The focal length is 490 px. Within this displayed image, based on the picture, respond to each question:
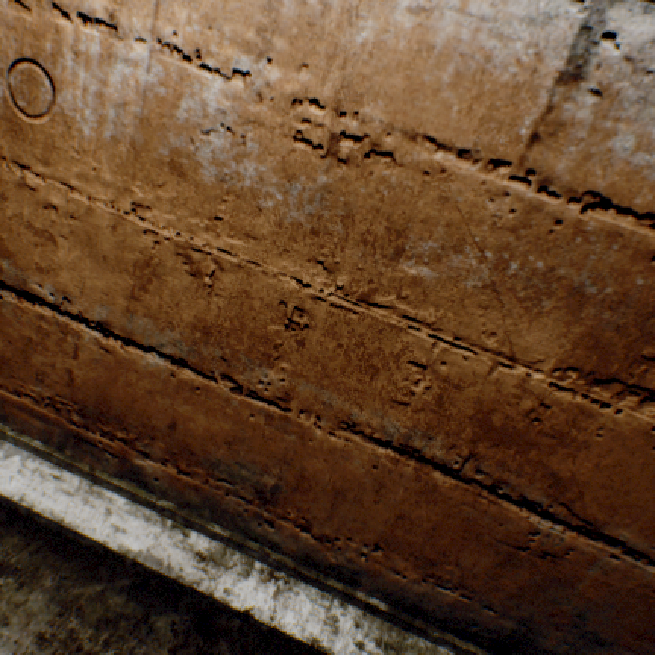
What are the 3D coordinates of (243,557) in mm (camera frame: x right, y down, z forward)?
(-224, 610, 1334)

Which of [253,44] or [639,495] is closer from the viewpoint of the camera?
[253,44]

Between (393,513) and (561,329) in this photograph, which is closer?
(561,329)

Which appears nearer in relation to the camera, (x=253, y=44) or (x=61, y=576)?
(x=253, y=44)

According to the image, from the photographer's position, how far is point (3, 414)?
1400mm

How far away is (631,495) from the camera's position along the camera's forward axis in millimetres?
1002

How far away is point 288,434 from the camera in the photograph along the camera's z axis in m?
1.17

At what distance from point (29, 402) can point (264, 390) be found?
0.71 metres

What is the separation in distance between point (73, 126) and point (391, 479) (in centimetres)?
104

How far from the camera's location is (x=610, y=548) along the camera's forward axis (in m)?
1.06

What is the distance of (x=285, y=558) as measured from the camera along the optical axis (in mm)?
1320

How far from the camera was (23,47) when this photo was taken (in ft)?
3.15

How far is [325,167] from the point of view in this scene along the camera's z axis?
0.90 meters

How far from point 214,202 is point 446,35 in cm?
53

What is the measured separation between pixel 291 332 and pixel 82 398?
2.09 feet

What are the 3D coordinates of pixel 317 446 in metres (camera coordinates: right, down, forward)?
(-0.02, 0.28, 1.16)

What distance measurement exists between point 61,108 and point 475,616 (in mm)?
1506

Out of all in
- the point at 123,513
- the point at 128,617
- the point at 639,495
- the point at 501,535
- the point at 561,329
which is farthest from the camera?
the point at 123,513

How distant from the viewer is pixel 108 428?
131cm

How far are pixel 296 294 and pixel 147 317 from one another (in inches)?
14.9

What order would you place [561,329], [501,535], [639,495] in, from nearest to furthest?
[561,329] → [639,495] → [501,535]

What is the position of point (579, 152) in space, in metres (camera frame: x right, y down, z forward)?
(0.42, -0.29, 0.78)

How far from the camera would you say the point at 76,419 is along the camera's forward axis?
4.37ft
